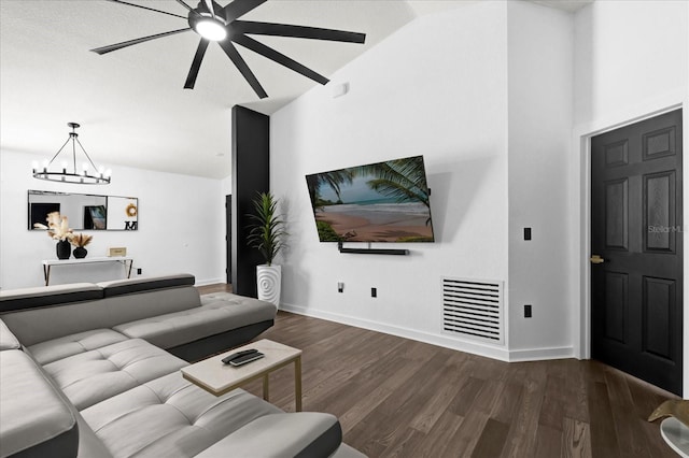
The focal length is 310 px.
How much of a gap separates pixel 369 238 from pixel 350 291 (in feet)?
2.53

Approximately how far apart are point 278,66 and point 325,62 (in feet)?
2.00

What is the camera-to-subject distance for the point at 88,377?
62.9 inches

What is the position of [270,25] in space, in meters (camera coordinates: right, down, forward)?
(-0.43, -1.18, 1.79)

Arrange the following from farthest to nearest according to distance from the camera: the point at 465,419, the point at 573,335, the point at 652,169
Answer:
the point at 573,335 → the point at 652,169 → the point at 465,419

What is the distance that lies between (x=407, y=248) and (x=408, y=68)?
2021 mm

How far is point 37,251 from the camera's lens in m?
5.24

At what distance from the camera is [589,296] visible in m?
2.86

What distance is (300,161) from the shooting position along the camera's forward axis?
449 centimetres

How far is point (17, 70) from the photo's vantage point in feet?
10.1

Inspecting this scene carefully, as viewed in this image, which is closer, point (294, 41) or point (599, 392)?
point (599, 392)

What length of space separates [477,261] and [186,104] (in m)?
4.09

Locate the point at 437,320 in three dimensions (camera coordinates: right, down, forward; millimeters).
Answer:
(973, 962, 3248)

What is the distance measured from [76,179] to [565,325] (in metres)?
7.21

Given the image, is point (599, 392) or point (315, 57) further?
point (315, 57)

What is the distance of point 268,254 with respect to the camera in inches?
174

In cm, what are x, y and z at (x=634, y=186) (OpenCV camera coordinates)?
(234, -34, 250)

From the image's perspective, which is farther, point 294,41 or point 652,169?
point 294,41

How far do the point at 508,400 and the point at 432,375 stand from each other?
568mm

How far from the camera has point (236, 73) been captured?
3.67 m

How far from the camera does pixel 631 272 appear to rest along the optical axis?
2.53 metres

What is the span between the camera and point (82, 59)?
3074 millimetres

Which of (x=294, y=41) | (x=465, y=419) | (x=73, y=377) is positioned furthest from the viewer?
(x=294, y=41)
